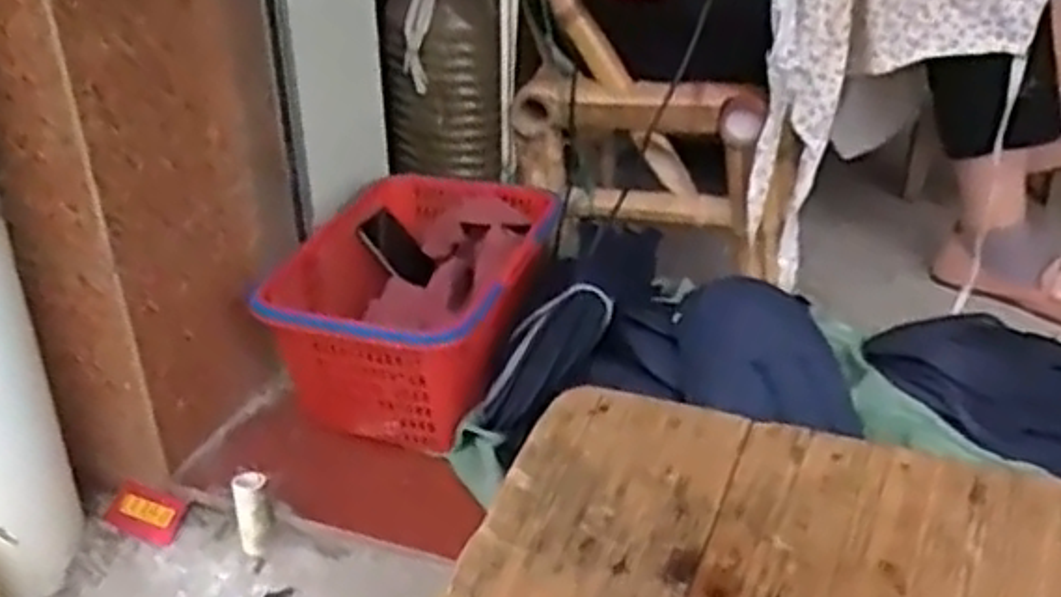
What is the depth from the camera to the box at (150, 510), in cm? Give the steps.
Opposite edges: (111, 500), (180, 526)
Actual span parallel to the image plane ~ 7.6 cm
Span in the image = sqrt((180 - 111)**2 + (526 - 500)**2) = 74 px
Focal length ~ 1080 px
Depth = focal length * actual span / span in the image = 1080 * 7.6 / 74 = 110.9 cm
